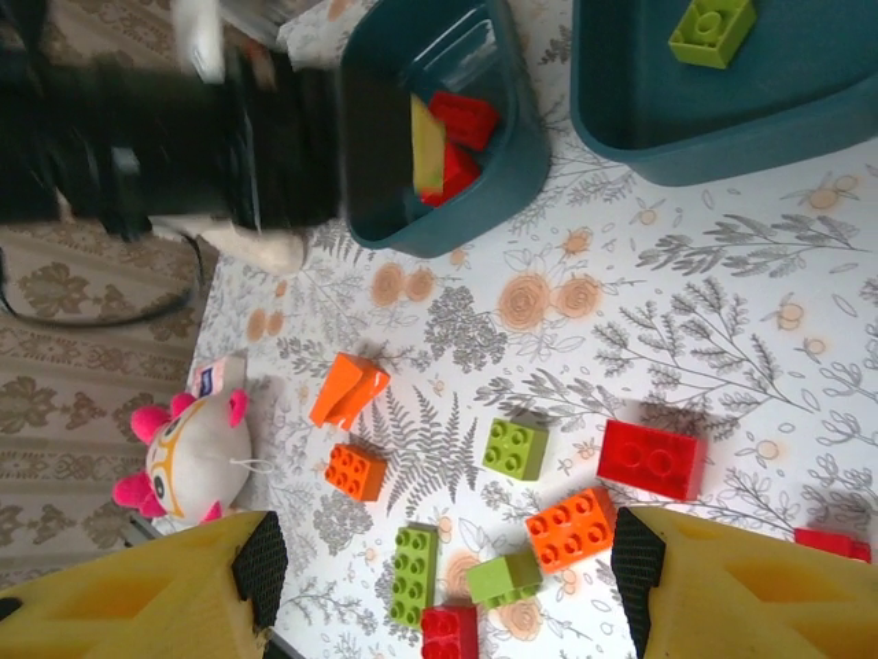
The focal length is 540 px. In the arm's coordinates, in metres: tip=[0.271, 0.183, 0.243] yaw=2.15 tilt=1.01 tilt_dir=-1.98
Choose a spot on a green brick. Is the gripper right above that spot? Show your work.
Green brick: at (516, 446)
Spot straight below the gripper: (760, 523)
Error right in the image ≈ -0.122 m
Error up in the image ≈ 0.047 m
Image right, in the arm's axes = (cos(yaw), sin(yaw)) = (cos(2.15), sin(2.15)) = (-0.547, 0.837)
Image up, in the arm's axes = (-sin(yaw), cos(yaw)) = (-0.837, -0.547)
Move = error right × image right + error up × image up = -0.122 × (-0.547, 0.837) + 0.047 × (-0.837, -0.547) = (0.027, -0.128) m
Goal = tip + move = (0.271, 0.183) + (0.027, -0.128) = (0.298, 0.055) m
Distance to move = √(0.027² + (-0.128)²) = 0.131 m
Lined up (within 0.02 m)? 0.131 ≥ 0.02, so no
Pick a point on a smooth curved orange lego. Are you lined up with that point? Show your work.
Smooth curved orange lego: at (354, 380)
Spot straight below the gripper: (760, 523)
Error right in the image ≈ -0.263 m
Error up in the image ≈ 0.112 m
Image right, in the arm's axes = (cos(yaw), sin(yaw)) = (cos(2.15), sin(2.15)) = (-0.547, 0.837)
Image up, in the arm's axes = (-sin(yaw), cos(yaw)) = (-0.837, -0.547)
Move = error right × image right + error up × image up = -0.263 × (-0.547, 0.837) + 0.112 × (-0.837, -0.547) = (0.050, -0.281) m
Goal = tip + move = (0.271, 0.183) + (0.050, -0.281) = (0.321, -0.098) m
Distance to move = √(0.050² + (-0.281)²) = 0.285 m
Lined up (within 0.02 m)? 0.285 ≥ 0.02, so no
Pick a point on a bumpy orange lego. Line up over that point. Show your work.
Bumpy orange lego: at (574, 529)
Spot straight below the gripper: (760, 523)
Error right in the image ≈ -0.089 m
Error up in the image ≈ -0.001 m
Image right, in the arm's axes = (cos(yaw), sin(yaw)) = (cos(2.15), sin(2.15)) = (-0.547, 0.837)
Image up, in the arm's axes = (-sin(yaw), cos(yaw)) = (-0.837, -0.547)
Move = error right × image right + error up × image up = -0.089 × (-0.547, 0.837) + (-0.001) × (-0.837, -0.547) = (0.050, -0.074) m
Goal = tip + move = (0.271, 0.183) + (0.050, -0.074) = (0.321, 0.109) m
Distance to move = √(0.050² + (-0.074)²) = 0.089 m
Lined up before the move (within 0.02 m)? 0.089 ≥ 0.02, so no
